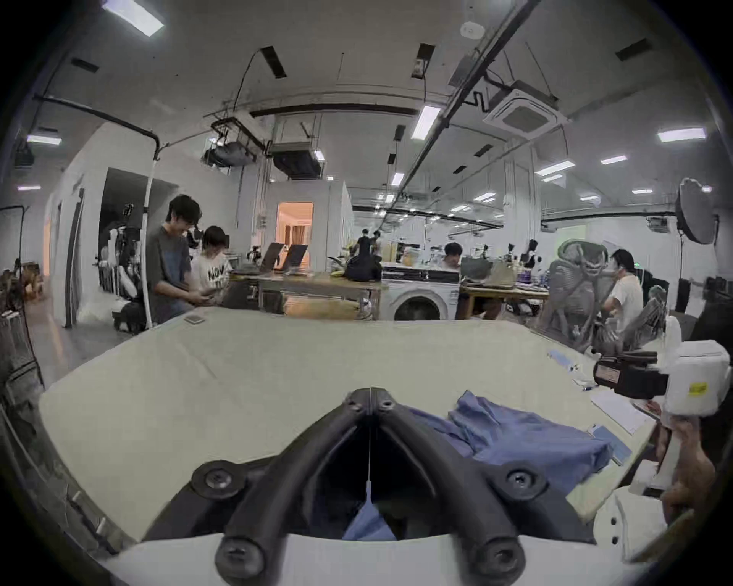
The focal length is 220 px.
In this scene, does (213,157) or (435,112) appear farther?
(213,157)

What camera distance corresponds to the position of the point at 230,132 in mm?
3654

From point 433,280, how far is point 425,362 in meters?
0.886

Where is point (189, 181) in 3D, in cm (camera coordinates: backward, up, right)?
(-336.4, 253.6, -399.4)

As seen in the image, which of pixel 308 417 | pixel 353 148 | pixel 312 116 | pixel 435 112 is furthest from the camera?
pixel 353 148

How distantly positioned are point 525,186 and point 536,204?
645 mm

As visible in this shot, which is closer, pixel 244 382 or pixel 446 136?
pixel 244 382

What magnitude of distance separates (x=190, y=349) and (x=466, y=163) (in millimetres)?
9246

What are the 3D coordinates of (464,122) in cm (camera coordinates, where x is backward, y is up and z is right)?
(-465.3, 502.6, 287.1)

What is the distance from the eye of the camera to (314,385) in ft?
1.728

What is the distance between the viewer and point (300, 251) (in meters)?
1.696

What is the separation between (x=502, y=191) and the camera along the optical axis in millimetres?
5788

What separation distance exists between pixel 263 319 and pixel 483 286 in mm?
1488

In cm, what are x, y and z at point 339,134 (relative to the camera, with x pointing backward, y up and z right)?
(-582.5, 519.3, -87.8)

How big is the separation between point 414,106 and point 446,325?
4.096 m

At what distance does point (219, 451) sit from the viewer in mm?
257

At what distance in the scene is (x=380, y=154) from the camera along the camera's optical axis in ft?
21.978

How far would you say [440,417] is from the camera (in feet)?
1.396

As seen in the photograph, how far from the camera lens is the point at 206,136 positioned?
366.9 cm

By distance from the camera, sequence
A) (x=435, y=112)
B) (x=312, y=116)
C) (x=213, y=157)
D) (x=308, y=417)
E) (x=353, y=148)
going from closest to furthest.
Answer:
(x=308, y=417)
(x=435, y=112)
(x=213, y=157)
(x=312, y=116)
(x=353, y=148)

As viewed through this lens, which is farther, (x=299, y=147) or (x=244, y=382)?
(x=299, y=147)

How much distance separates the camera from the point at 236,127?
3608mm

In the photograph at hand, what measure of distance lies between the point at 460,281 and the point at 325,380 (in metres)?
1.366
